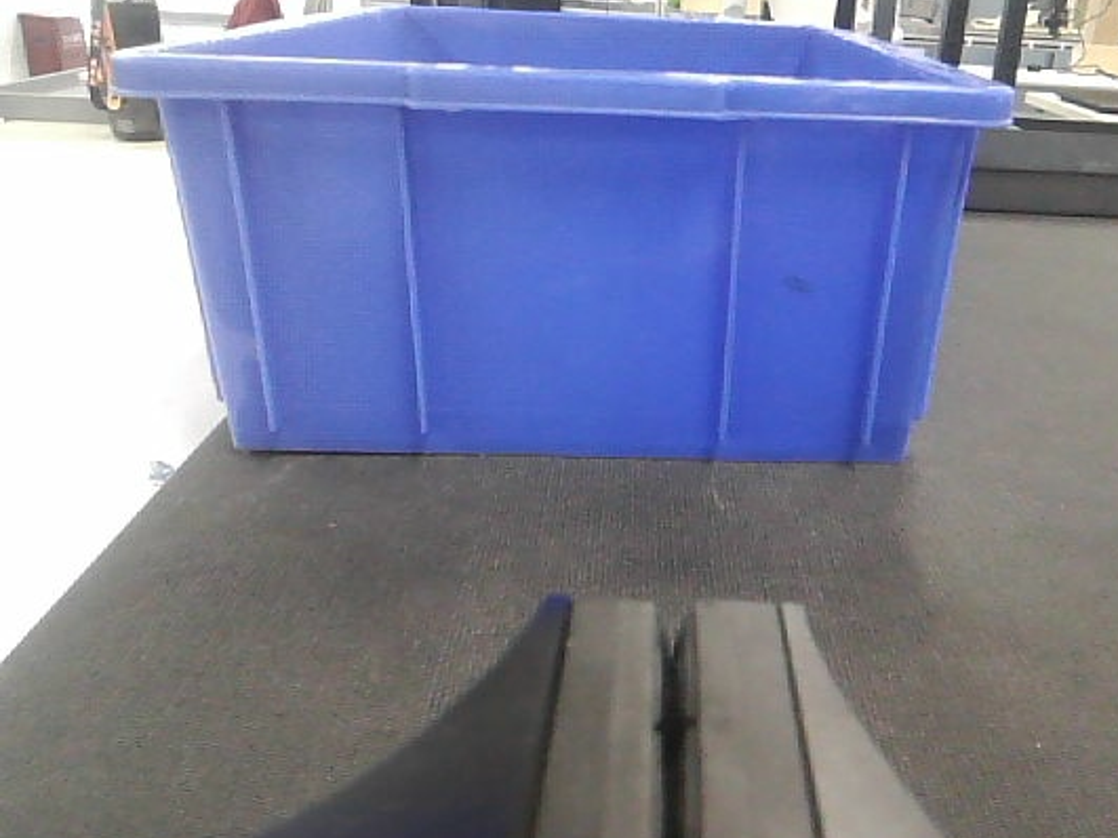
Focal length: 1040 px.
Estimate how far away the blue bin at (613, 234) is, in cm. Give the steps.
Physical span ≈ 32.0 cm
Opposite edges: (187, 226), (955, 241)
Span in the image = sqrt((955 - 187)^2 + (241 - 226)^2) = 768 px
Depth = focal length * physical span / span in the image = 1040 * 32.0 / 768 = 43.3 cm
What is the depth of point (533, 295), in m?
0.443
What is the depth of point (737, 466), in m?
0.479
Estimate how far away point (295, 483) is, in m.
0.447
